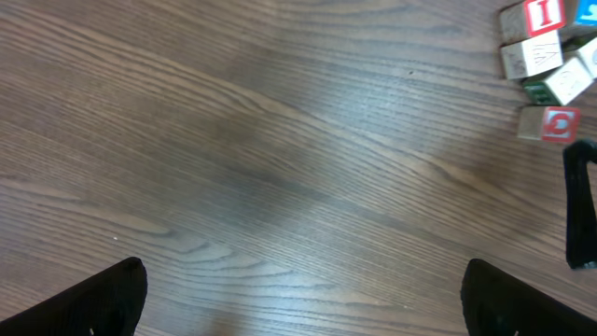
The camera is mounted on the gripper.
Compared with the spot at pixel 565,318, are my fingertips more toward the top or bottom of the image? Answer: top
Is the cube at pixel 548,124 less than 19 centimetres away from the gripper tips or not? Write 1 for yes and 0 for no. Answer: 0
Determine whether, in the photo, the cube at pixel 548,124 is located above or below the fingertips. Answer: above
